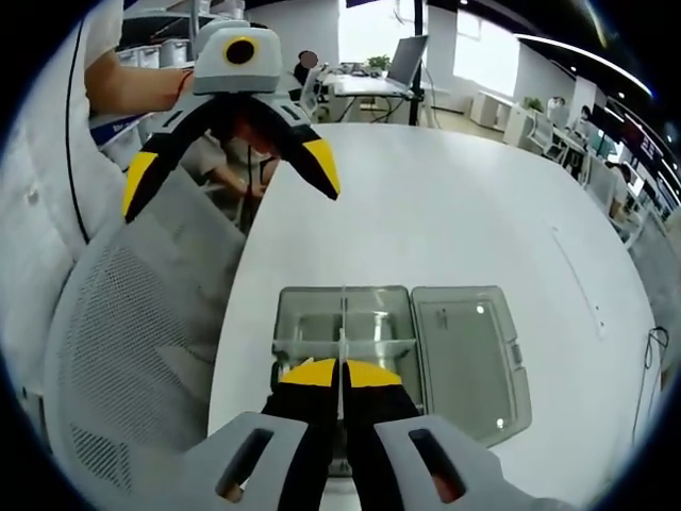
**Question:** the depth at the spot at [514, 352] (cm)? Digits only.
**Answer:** 16.1

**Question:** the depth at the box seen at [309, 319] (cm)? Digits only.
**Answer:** 22.5

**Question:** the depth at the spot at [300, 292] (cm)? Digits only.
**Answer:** 19.8

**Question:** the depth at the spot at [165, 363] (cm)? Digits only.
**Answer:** 16.4

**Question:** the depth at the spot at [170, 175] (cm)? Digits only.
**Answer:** 19.6

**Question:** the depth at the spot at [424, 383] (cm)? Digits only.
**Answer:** 14.7

